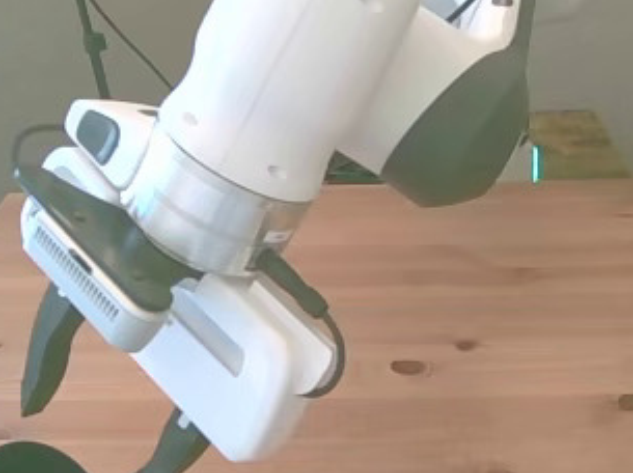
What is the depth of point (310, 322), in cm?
38.8
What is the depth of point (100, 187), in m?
0.419
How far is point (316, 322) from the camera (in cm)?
38.6
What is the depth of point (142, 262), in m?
0.425
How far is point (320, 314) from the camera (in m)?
0.385
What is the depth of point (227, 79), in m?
0.355
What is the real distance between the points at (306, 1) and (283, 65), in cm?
2.8
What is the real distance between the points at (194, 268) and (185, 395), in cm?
6.5
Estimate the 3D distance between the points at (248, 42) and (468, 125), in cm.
13.4
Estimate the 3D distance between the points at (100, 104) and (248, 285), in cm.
12.5
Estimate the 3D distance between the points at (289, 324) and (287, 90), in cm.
11.4
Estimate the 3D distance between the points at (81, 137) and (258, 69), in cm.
12.4
